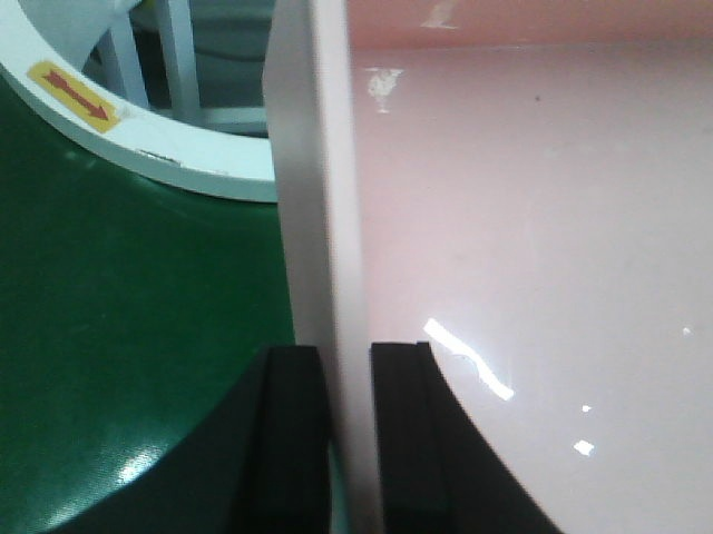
does the spot at pixel <123, 203> sit further than 900 millimeters away from the lens
[1] Yes
[2] No
Answer: 2
Looking at this photo, what's the depth of the spot at pixel <155, 243>?
[1] 430 millimeters
[2] 2044 millimeters
[3] 723 millimeters
[4] 1216 millimeters
Answer: 1
Please estimate how far the spot at pixel <399, 132> lies from the spot at pixel <305, 444>.
[1] 139 millimeters
[2] 663 millimeters
[3] 235 millimeters
[4] 394 millimeters
Answer: 1
